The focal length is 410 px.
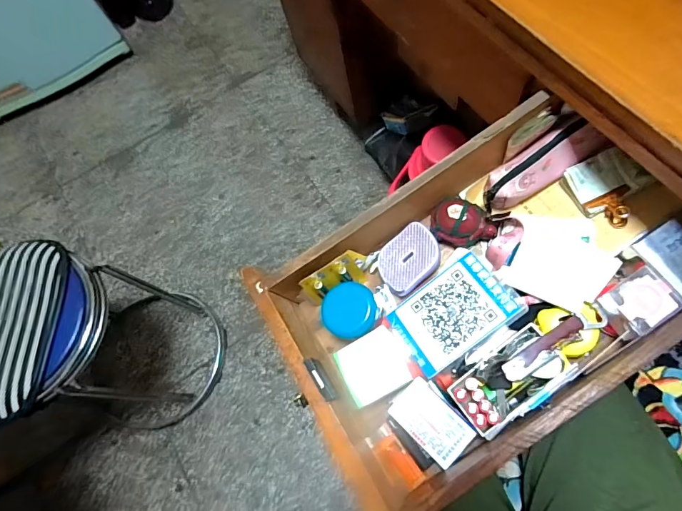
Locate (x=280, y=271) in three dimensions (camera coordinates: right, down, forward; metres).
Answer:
(-0.071, 0.019, 0.498)

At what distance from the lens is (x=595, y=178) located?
19.15 inches

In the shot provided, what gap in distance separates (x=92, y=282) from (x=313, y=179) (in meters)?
0.701

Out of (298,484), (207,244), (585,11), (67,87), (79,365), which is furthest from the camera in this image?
(67,87)

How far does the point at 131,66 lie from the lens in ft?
5.110

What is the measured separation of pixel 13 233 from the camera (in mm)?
1342

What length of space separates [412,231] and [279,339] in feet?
0.706

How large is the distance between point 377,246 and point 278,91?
1.094 m

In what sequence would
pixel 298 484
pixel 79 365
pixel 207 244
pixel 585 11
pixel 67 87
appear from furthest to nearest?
pixel 67 87 → pixel 207 244 → pixel 298 484 → pixel 79 365 → pixel 585 11

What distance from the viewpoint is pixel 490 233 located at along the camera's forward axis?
19.86 inches

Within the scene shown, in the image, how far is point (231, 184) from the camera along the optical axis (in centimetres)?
134.8

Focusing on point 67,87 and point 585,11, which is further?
point 67,87

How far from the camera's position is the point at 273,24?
153.5 centimetres

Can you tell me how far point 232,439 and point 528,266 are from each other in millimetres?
892

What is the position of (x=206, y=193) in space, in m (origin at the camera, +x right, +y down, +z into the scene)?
(-0.423, -0.196, 1.344)

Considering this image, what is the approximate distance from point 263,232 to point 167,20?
39.86 inches

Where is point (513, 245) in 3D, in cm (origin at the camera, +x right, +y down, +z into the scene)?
(21.3, -1.3, 48.8)

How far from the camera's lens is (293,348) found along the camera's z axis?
0.463 metres

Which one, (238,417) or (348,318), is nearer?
(348,318)

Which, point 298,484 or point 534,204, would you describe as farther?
point 298,484

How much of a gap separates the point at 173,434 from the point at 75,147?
101.0 cm

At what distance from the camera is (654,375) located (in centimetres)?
55.2

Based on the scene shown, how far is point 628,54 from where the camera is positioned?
400 mm
